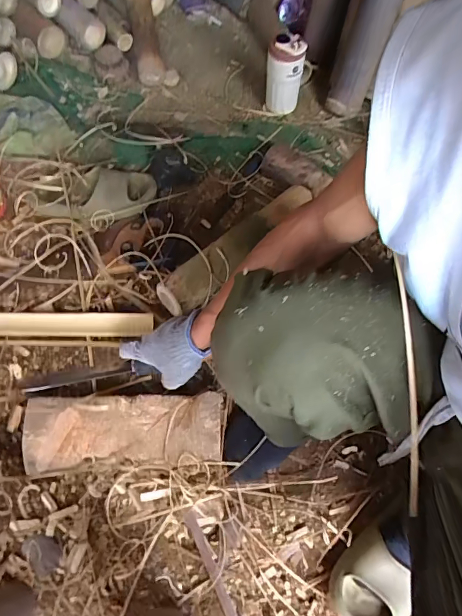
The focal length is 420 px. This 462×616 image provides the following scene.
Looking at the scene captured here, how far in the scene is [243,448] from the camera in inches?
25.87

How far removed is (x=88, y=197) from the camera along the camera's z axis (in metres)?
0.823

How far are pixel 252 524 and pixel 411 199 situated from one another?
1.723 feet

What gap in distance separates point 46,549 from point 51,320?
348 mm

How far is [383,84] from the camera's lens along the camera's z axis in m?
0.278

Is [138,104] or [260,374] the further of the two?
[138,104]

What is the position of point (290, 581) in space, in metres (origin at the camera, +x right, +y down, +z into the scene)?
(0.086, 0.393, 0.609)

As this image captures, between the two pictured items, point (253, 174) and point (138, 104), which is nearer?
point (253, 174)

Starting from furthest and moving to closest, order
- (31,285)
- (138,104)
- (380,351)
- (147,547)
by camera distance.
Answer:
(138,104) → (31,285) → (147,547) → (380,351)

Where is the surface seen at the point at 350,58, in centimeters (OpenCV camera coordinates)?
(26.5, -55.3, 93.9)

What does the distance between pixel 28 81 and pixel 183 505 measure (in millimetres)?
942

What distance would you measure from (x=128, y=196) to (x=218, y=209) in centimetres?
18.9

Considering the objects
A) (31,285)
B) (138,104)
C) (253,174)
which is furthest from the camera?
(138,104)

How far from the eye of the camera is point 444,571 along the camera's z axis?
1.303 feet

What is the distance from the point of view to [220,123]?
95.3 centimetres

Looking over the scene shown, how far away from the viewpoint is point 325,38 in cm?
103.2

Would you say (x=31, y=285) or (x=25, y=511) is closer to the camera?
(x=25, y=511)

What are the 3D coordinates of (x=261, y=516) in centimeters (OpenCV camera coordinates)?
(4.7, 31.5, 64.2)

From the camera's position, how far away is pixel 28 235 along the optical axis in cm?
80.1

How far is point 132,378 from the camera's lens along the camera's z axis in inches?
27.98

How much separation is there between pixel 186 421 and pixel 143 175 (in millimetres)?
498

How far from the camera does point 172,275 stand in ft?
2.365

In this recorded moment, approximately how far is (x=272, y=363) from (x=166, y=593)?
0.486 m
